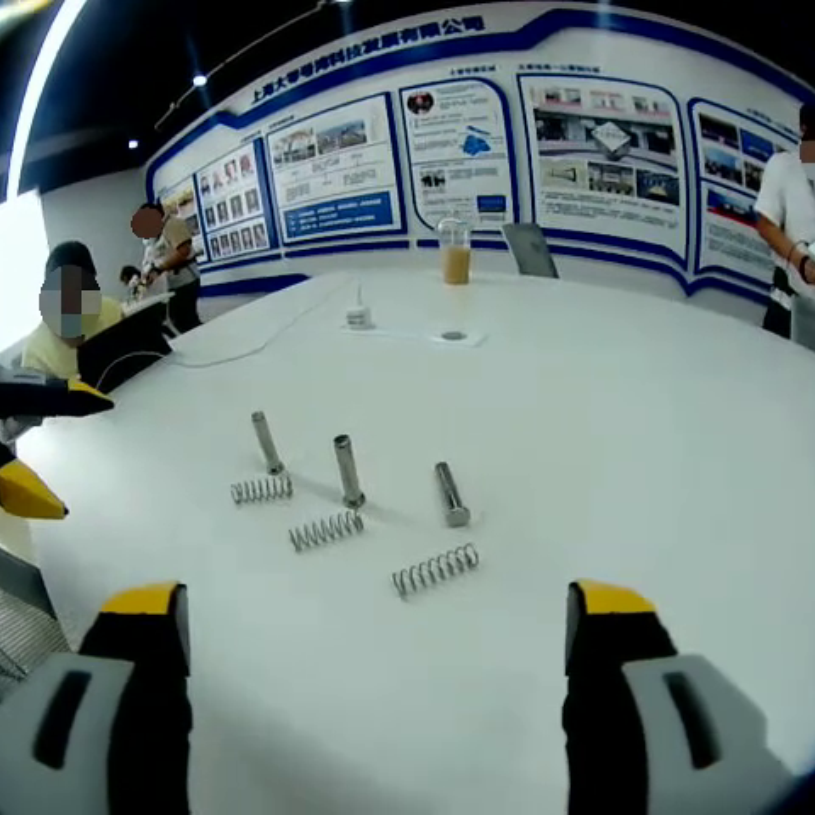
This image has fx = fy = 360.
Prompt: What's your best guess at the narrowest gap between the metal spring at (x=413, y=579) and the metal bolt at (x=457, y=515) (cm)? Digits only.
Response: 1.7

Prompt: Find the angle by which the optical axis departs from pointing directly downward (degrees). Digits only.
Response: 59

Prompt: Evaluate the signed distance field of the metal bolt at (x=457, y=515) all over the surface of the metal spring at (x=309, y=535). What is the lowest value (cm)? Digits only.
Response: 5.8

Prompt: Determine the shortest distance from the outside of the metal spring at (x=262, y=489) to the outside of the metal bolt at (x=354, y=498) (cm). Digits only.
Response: 4.8

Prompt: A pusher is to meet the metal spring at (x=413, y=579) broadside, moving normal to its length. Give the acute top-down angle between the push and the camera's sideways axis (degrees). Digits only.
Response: 67

